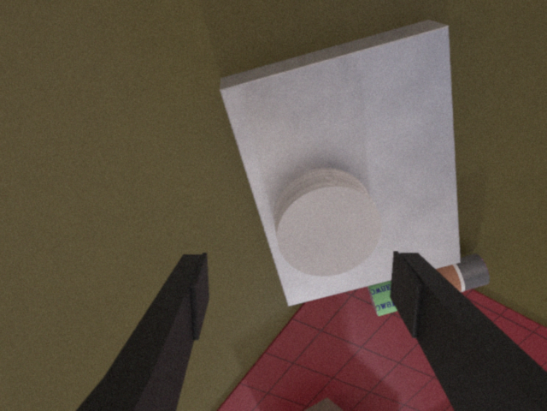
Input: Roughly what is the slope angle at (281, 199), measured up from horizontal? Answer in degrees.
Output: 89
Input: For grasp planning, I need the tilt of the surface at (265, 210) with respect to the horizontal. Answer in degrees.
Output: 0
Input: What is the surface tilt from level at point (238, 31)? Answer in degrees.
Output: 0
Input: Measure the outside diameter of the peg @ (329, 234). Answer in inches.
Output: 1.9
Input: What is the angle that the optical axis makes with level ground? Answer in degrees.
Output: 61
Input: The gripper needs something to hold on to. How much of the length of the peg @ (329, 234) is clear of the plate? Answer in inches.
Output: 0.7
